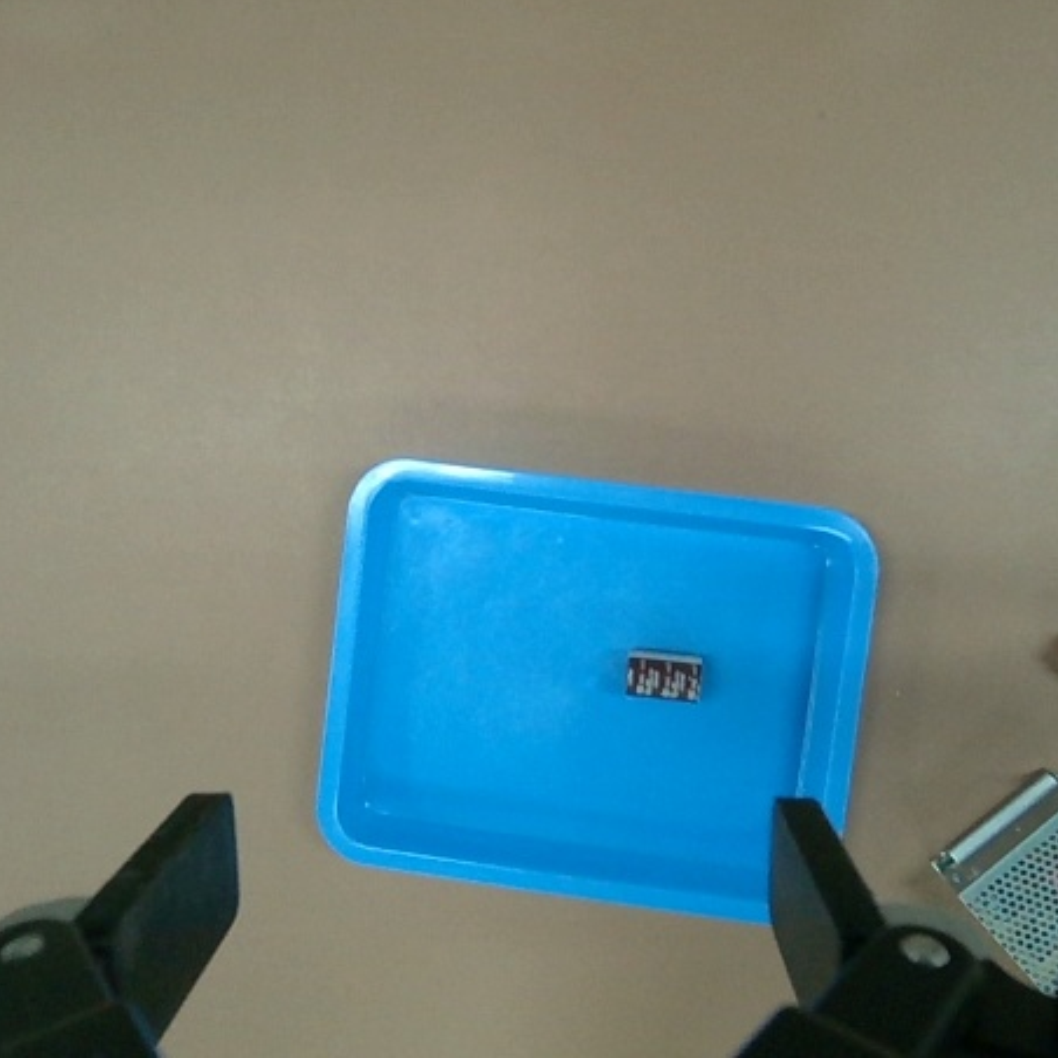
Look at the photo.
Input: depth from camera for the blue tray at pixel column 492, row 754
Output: Somewhere near 60.3 centimeters.
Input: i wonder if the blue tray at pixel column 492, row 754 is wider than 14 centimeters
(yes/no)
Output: Yes.
